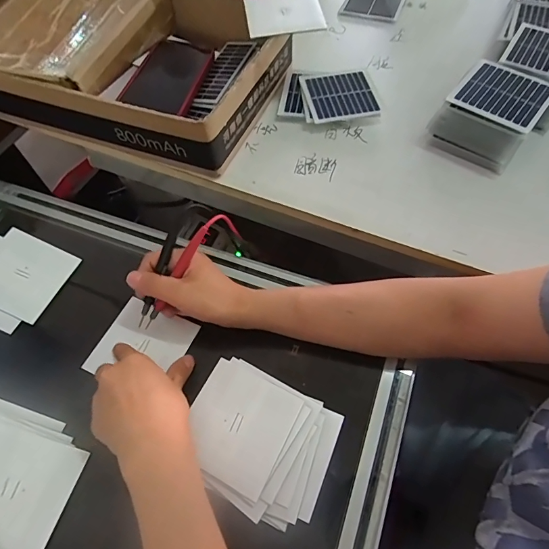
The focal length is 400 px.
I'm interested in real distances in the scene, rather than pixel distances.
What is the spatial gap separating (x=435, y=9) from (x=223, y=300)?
61.9 centimetres

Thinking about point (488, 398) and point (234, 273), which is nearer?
point (234, 273)

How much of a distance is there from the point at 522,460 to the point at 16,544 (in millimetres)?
390

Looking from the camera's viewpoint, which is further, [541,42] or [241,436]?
[541,42]

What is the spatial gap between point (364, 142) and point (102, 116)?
0.973 ft

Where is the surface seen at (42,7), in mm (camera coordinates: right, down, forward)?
(-291, -335, 501)

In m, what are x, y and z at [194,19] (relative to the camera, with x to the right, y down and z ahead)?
(-0.109, -0.347, 0.543)

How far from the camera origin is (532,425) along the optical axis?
27.3 centimetres

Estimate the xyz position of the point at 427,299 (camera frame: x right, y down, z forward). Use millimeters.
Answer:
(136, 22, 355)

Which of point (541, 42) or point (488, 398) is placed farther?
point (488, 398)

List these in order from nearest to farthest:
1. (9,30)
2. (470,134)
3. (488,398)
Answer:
(470,134) < (9,30) < (488,398)

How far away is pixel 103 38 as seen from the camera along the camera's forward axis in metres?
0.469

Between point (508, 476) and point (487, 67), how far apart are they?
41.1 centimetres

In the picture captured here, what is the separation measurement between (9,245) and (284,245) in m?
0.355

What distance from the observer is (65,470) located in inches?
13.99

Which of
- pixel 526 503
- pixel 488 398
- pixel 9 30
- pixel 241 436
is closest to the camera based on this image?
pixel 526 503

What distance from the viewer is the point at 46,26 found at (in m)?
0.489

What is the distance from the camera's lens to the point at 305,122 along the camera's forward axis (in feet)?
1.583

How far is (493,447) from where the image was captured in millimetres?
474

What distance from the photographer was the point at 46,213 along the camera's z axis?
53.1 centimetres

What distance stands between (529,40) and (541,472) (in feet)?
1.510

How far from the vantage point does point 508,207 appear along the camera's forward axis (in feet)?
1.444

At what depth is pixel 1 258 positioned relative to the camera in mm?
462
